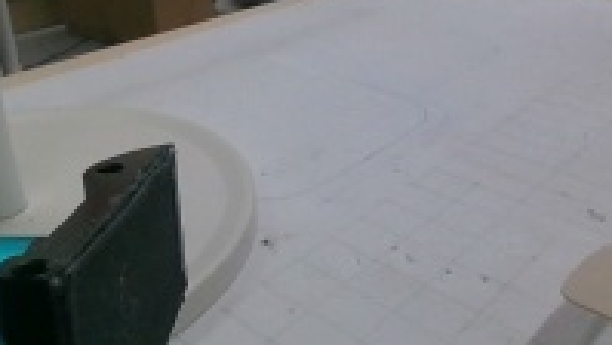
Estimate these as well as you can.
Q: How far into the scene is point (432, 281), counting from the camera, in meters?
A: Estimated at 0.254 meters.
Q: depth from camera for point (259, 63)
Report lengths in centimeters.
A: Depth: 46.7 centimeters.
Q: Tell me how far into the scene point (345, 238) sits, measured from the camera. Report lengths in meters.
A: Estimated at 0.281 meters.
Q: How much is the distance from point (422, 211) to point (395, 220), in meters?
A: 0.015 meters
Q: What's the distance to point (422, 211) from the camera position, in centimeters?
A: Around 29.9 centimeters.
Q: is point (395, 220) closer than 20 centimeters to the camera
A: no
